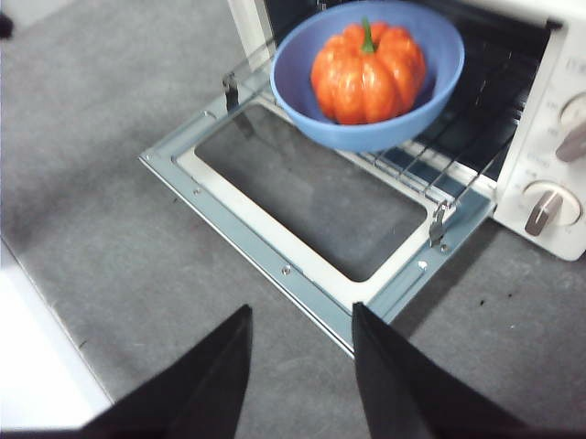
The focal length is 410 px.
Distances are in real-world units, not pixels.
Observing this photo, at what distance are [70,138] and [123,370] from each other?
0.31 meters

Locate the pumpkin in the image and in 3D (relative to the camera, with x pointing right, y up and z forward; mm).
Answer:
[368, 72], at (46, 99, 281)

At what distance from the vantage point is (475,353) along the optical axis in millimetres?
302

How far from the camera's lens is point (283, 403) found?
12.06 inches

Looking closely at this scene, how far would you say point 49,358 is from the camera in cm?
35.7

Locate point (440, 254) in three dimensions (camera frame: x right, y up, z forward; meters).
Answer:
(0.103, -0.027, 0.302)

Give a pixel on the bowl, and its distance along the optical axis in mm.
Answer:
[439, 54], 292 mm

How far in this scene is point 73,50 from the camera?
24.18 inches

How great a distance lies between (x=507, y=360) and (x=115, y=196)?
397 mm

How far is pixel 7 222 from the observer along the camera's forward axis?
1.479 ft

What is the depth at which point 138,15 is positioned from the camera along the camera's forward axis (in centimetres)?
63.8

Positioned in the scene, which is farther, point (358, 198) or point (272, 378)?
point (358, 198)

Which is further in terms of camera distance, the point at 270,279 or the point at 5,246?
the point at 5,246

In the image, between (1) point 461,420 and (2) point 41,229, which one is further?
(2) point 41,229

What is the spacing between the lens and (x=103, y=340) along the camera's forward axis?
358mm

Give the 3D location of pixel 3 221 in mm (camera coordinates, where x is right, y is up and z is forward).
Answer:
(-325, -4, 453)

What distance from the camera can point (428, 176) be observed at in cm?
34.5

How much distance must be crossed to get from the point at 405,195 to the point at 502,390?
17.6 centimetres

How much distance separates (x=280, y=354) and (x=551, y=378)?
0.634 feet
